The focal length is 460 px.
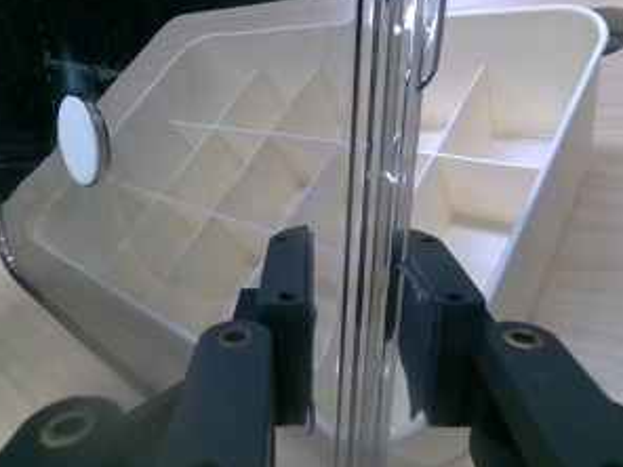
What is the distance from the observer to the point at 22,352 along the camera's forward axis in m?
0.362

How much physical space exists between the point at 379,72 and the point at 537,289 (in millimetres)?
161

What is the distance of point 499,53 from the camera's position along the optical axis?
0.228m

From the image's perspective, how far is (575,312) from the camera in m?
0.197

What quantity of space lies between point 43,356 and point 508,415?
0.374 m

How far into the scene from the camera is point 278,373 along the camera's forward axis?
7.8 cm

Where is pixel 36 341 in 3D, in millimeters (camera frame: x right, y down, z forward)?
(-218, 86, 361)

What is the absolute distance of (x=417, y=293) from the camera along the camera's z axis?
0.083 m

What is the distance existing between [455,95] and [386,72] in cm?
20.4

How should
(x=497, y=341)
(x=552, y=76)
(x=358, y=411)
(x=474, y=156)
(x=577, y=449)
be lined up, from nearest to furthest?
(x=577, y=449), (x=497, y=341), (x=358, y=411), (x=552, y=76), (x=474, y=156)

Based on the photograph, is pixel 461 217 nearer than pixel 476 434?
No

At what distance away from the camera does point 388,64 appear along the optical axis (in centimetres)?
7.7

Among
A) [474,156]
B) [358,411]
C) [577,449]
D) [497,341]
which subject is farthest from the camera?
[474,156]

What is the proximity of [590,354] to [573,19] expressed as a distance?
140 millimetres

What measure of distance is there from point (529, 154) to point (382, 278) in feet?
0.646

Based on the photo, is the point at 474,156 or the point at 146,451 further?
the point at 474,156

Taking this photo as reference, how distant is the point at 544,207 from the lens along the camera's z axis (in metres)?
0.172

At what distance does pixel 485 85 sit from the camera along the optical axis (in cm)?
24.4

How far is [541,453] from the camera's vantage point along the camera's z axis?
51 mm

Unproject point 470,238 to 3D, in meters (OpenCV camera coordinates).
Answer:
(0.082, 0.003, 0.237)

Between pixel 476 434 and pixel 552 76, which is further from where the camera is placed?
pixel 552 76

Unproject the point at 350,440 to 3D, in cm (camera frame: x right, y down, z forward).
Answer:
(0.9, 4.5, 10.0)
